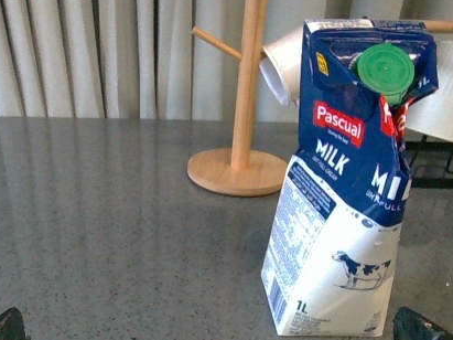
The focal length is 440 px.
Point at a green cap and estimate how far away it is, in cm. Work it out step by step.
Location: (384, 66)
Opposite edges: (365, 52), (408, 86)
Size in pixels = √((408 - 365)² + (86 - 52)²) = 55 px
Physical size ≈ 2.9 cm
Distance = focal length × physical size / size in pixels = 440 × 2.9 / 55 = 23.2 cm
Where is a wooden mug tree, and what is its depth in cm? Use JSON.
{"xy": [239, 171], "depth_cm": 53.6}
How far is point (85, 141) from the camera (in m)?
0.669
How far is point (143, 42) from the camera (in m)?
0.692
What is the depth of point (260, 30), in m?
0.456
